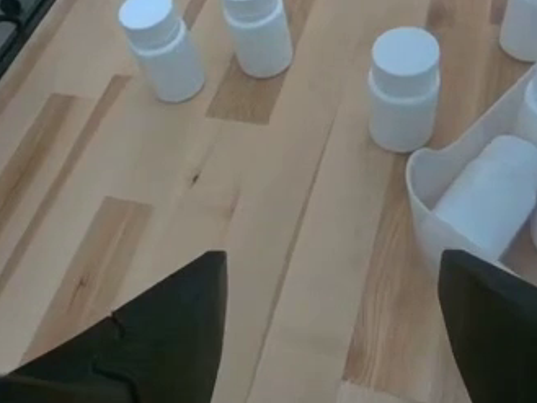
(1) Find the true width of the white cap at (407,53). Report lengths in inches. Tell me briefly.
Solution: Measured across, the white cap at (407,53) comes to 1.3 inches.
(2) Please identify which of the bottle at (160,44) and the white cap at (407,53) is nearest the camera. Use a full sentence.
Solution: In the comparison between the bottle at (160,44) and the white cap at (407,53), the closer to the camera is the white cap.
